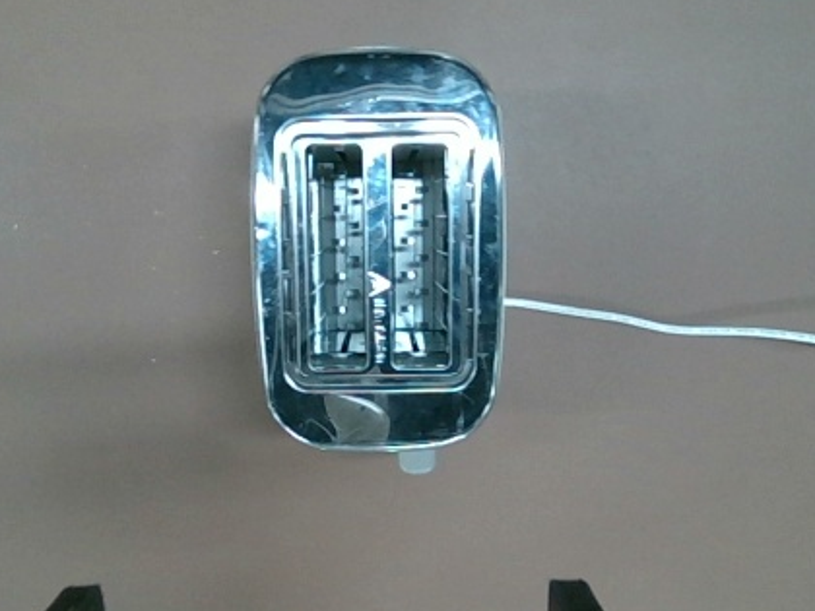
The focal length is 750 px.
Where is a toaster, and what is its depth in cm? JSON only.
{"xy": [377, 255], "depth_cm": 46.2}
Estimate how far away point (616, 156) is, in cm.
62.8
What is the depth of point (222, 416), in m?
0.658
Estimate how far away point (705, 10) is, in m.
0.611
